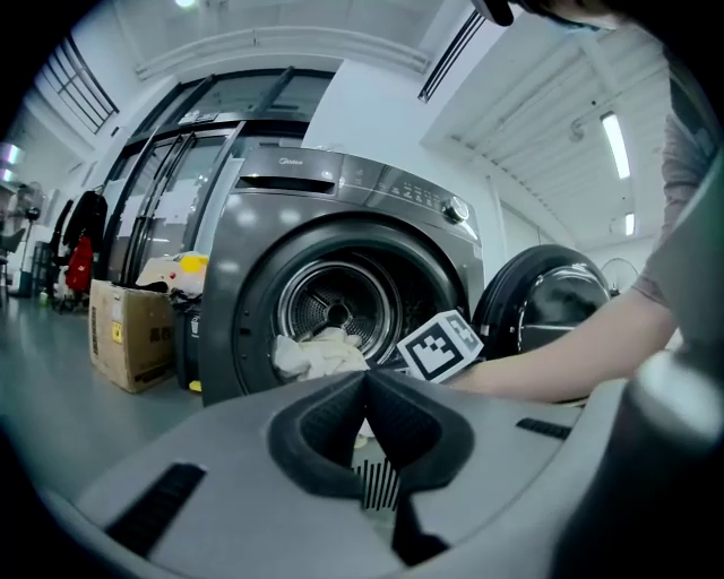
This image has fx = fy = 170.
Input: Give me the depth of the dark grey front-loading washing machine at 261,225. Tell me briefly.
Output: Roughly 0.250 m from the viewpoint.
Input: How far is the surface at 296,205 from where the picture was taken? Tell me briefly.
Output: 0.265 m, roughly.
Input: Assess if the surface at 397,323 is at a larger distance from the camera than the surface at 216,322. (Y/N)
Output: Y
